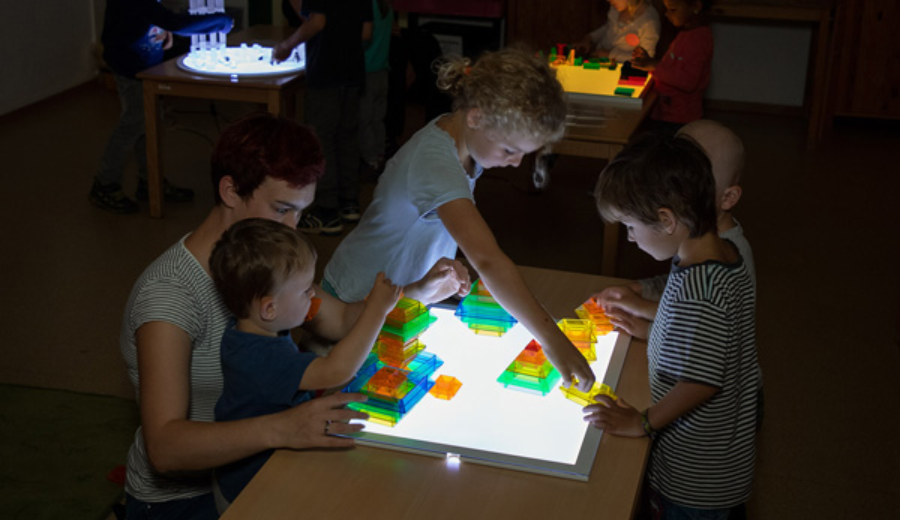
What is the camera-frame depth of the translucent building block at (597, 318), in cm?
217.3
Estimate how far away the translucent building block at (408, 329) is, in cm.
191.8
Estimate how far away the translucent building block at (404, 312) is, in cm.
193.5
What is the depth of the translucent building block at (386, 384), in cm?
176.2
